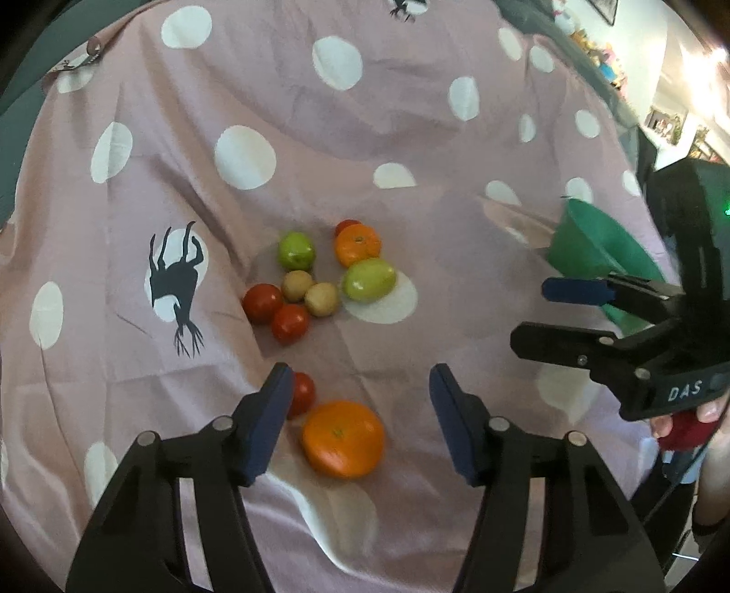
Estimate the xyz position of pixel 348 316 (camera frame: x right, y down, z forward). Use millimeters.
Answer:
(-13, 15, 222)

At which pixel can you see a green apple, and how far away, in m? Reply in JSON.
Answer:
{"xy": [297, 250], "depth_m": 0.233}

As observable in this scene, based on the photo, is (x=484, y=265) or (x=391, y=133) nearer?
(x=484, y=265)

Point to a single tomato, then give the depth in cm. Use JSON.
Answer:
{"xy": [301, 393], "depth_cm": 16.2}

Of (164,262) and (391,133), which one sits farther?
(391,133)

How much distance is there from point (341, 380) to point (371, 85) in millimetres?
324

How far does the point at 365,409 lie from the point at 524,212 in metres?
0.388

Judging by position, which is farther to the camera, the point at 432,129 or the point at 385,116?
the point at 432,129

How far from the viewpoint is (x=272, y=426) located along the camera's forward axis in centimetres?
8.5

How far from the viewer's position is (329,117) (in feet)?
0.903

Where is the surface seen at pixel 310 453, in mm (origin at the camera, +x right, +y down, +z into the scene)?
(-28, 80, 127)

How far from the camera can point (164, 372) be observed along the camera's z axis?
16.4 cm

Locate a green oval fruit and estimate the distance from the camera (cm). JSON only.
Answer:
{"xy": [368, 279], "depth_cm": 21.8}

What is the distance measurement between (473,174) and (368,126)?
0.200 m

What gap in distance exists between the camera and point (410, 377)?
191 millimetres

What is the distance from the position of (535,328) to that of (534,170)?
480mm

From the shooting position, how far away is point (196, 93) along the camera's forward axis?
0.614 feet

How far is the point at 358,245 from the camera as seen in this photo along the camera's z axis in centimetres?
23.6

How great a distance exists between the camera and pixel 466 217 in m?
0.299

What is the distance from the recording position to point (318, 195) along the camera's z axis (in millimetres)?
275
